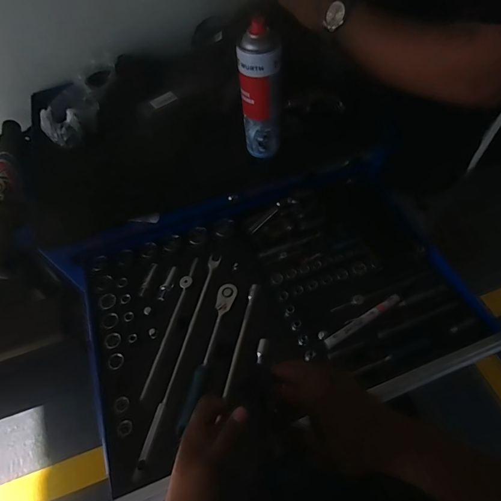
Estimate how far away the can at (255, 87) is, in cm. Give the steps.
Opposite edges: (258, 16), (258, 158)
Real size: about 23.7 cm
Size in the image = 158 - 16 = 142 px
Focal length: about 340 px
Depth = focal length * real size / size in the image = 340 * 23.7 / 142 = 56.7 cm
